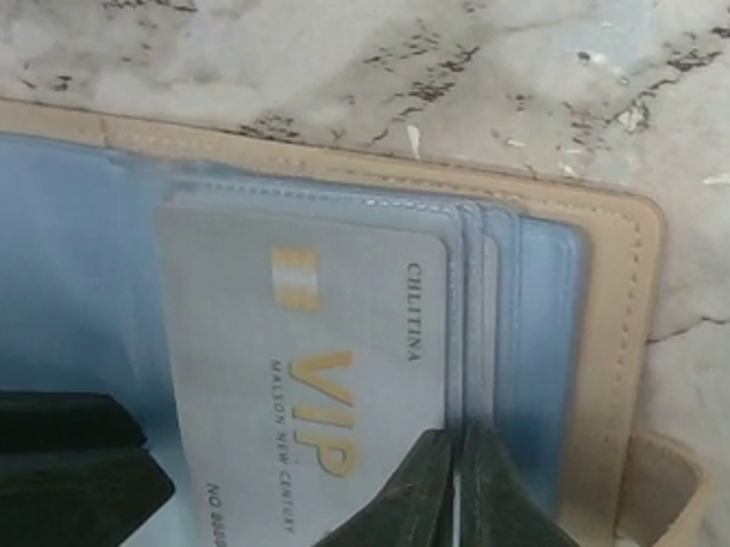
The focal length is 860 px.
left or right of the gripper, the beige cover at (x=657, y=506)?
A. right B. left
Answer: A. right
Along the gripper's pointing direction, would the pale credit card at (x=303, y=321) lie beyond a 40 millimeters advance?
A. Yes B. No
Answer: B. No
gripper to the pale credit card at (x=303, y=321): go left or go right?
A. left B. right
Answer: A. left
